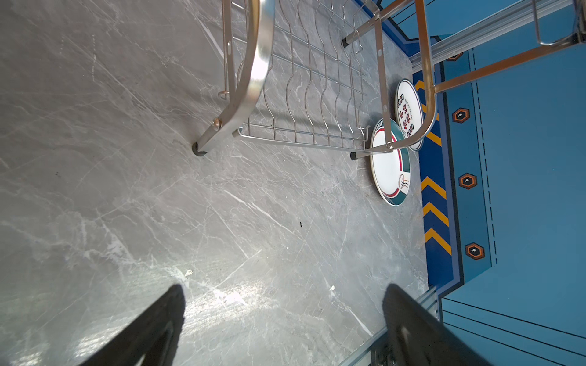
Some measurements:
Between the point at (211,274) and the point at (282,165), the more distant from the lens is the point at (282,165).
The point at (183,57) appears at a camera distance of 23.4 centimeters.
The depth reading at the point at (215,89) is 25.5 centimeters.
